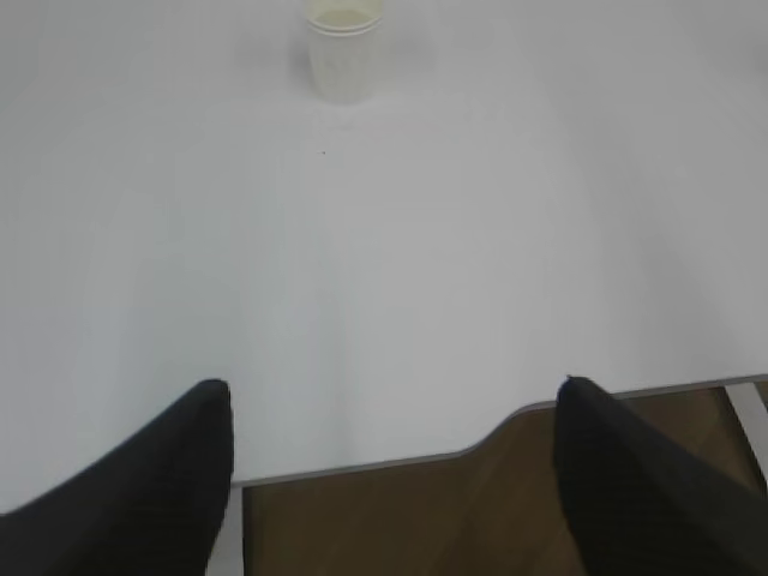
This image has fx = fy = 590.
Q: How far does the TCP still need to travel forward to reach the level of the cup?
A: about 40.9 cm
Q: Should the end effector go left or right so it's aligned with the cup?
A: left
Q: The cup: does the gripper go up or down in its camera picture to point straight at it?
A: up
